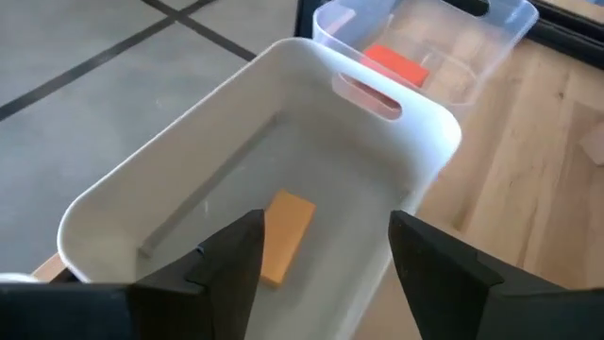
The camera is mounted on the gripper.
With x increasing to the right across the image, is the x-coordinate of the orange block at [406, 67] greater than that of the plain light-wood block at [288, 215]?

Yes

Would a sideways shift to the camera's right take the gripper toward or away from the orange block at [406, 67]?

Toward

